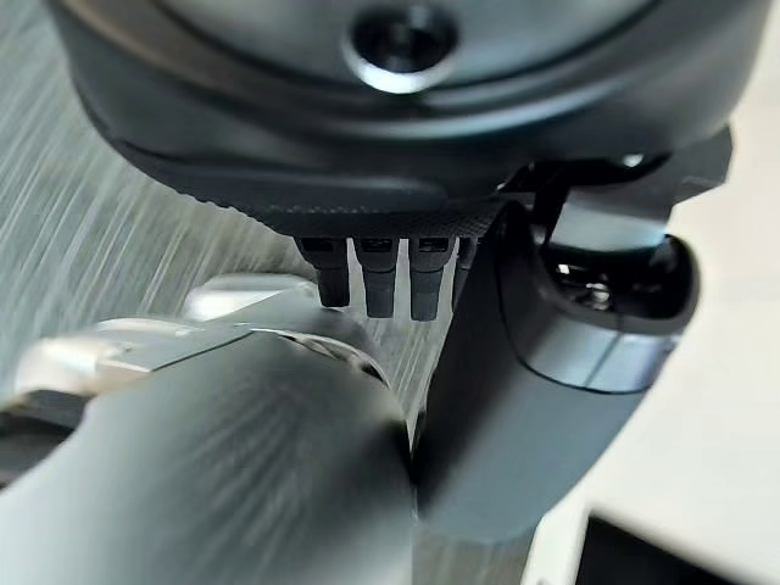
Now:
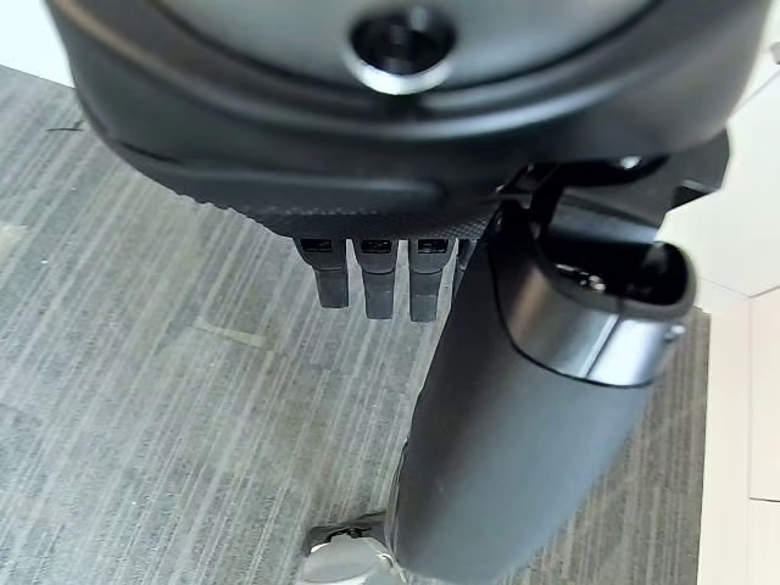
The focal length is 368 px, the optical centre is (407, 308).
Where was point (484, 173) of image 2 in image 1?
on the gripper
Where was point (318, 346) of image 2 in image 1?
hidden
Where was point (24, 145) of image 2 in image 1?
out of view
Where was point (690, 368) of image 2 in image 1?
hidden
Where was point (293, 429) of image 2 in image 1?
hidden
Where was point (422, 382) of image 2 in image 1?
hidden
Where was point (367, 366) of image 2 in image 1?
hidden
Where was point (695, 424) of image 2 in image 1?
hidden
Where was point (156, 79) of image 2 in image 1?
on the gripper
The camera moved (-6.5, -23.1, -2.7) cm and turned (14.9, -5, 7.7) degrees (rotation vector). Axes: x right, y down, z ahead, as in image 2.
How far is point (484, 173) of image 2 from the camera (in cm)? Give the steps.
Match in image 1: it moves with the camera, so can't triangulate
Depth ≈ 5.9 cm
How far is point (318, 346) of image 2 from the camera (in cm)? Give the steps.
Match in image 1: hidden, so can't triangulate
Depth ≈ 65.2 cm
